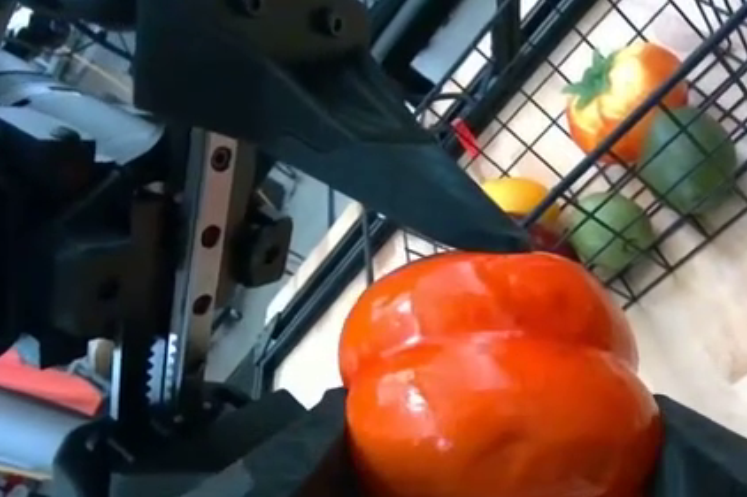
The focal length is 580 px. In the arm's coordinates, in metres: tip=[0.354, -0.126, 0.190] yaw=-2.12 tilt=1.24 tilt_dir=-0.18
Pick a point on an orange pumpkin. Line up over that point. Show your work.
Orange pumpkin: at (507, 432)
Spot straight below the gripper: (500, 416)
Error right in the image: about 0.015 m
Error up in the image: about -0.018 m
Image right, in the arm's axes = (cos(yaw), sin(yaw)) = (cos(-2.12), sin(-2.12)) = (-0.522, -0.853)
Image up, in the arm's axes = (-sin(yaw), cos(yaw)) = (0.853, -0.522)
Move = error right * image right + error up * image up = 0.015 * (-0.522, -0.853) + (-0.018) * (0.853, -0.522) = (-0.023, -0.003) m
Goal = tip + move = (0.354, -0.126) + (-0.023, -0.003) = (0.331, -0.129) m
Distance to move = sqrt((-0.023)^2 + (-0.003)^2) = 0.023 m
Lined up to begin with (within 0.02 m)? 0.023 >= 0.02, so no
